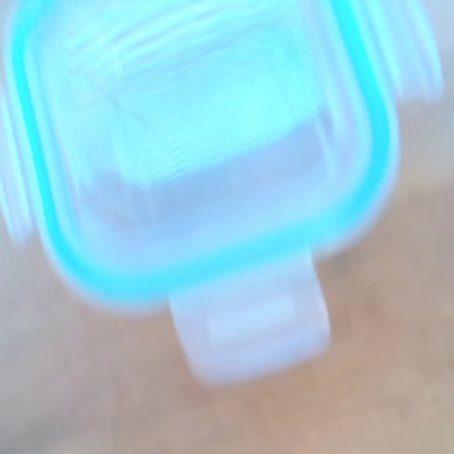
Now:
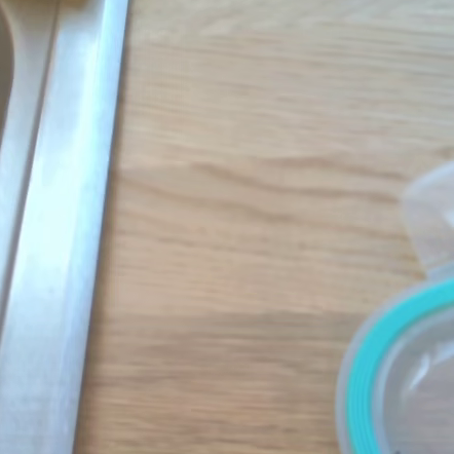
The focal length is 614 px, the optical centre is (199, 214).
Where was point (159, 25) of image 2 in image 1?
out of view
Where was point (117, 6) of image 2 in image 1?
out of view
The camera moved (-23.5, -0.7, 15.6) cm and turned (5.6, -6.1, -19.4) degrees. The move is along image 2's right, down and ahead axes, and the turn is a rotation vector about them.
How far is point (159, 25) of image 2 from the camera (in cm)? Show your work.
Match in image 1: out of view, so can't triangulate
Depth by eye ≈ 23.3 cm
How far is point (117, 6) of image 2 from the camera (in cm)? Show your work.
Match in image 1: out of view, so can't triangulate
Depth by eye ≈ 23.5 cm
